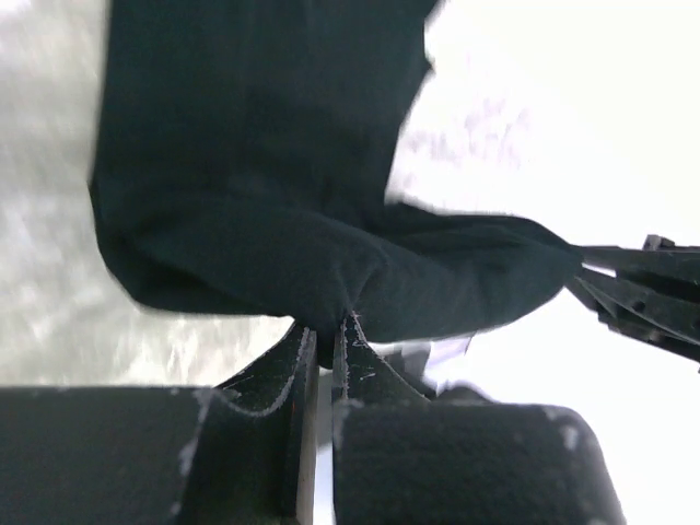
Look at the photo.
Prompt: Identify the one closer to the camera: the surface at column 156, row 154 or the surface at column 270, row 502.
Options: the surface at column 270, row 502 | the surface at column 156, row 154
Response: the surface at column 270, row 502

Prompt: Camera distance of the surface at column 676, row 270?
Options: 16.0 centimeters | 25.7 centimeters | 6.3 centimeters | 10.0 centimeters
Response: 25.7 centimeters

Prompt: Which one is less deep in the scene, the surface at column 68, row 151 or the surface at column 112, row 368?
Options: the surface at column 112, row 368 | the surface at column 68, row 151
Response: the surface at column 68, row 151

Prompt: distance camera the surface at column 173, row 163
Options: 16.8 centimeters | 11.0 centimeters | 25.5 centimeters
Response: 25.5 centimeters

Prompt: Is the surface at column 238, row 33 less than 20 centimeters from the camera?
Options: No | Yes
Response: No

